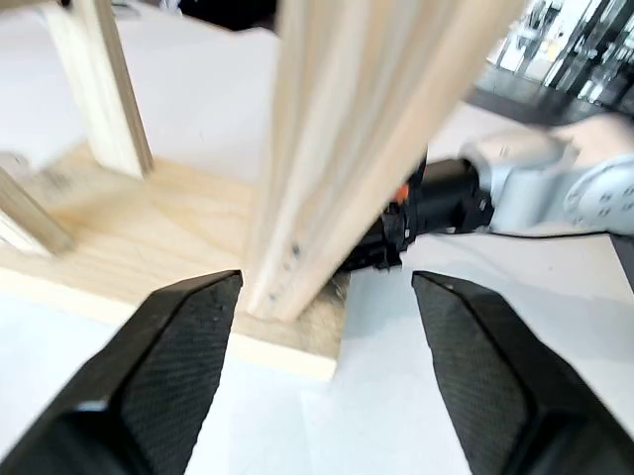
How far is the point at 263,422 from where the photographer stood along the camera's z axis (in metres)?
0.162

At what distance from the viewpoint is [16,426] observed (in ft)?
0.452

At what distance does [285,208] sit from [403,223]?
0.108 meters

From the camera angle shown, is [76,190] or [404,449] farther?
[76,190]

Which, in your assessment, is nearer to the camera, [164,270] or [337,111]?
[337,111]

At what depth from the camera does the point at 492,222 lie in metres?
0.213

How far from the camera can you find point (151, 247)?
199mm

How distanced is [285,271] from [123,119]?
0.179 m

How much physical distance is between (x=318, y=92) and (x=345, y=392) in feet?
0.533

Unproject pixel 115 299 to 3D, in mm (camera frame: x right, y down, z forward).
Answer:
(-119, 23, 172)

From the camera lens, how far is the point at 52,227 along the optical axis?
175mm

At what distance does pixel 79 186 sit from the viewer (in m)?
0.220

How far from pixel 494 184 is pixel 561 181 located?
0.129ft

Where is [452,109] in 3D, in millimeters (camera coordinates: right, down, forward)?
(29, -34, 68)

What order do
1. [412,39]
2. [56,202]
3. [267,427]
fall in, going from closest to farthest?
[412,39]
[267,427]
[56,202]

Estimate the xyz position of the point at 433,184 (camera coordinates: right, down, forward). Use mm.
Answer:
(72, -49, 197)

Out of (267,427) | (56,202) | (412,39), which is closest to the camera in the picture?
(412,39)

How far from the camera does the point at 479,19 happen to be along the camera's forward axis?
0.054m

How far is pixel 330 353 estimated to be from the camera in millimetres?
178

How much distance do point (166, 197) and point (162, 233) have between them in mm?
38

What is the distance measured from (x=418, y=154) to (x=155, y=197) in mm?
216

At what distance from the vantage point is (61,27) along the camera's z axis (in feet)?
0.583

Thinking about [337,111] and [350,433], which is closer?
[337,111]
